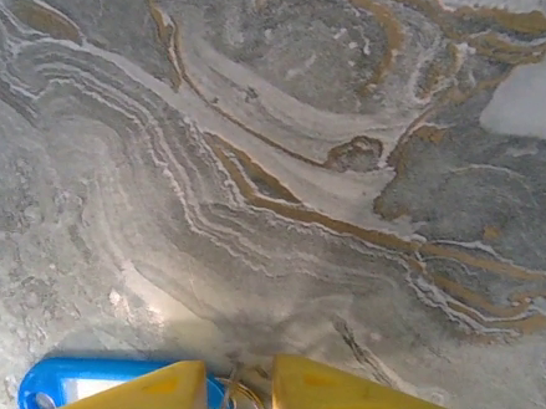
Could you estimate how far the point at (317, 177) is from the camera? Roughly 91 mm.
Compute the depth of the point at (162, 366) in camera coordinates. Roughly 99 mm.
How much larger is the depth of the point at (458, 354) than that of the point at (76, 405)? Roughly 23 mm.
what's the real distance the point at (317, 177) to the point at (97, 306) Roughly 53 mm.
